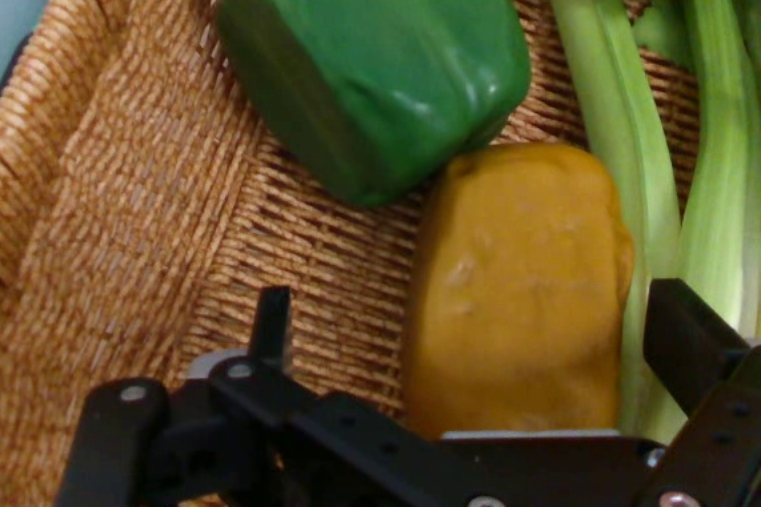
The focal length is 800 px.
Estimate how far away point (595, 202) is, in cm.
19.8
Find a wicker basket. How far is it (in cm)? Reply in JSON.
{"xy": [109, 192], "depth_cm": 21.3}
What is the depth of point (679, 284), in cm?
18.0
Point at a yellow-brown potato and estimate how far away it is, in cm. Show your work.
Position in the image: (521, 284)
Endpoints: (410, 283), (625, 301)
Span in pixels = √((625 - 410)² + (301 - 283)²) = 216 px
Actual span ≈ 5.0 cm
Distance = focal length · actual span / span in pixels = 800 · 5.0 / 216 = 18.5 cm
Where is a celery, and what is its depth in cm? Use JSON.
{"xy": [628, 124], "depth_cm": 23.9}
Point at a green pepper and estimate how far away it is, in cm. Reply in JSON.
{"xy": [375, 37], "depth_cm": 19.5}
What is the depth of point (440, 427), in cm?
18.4
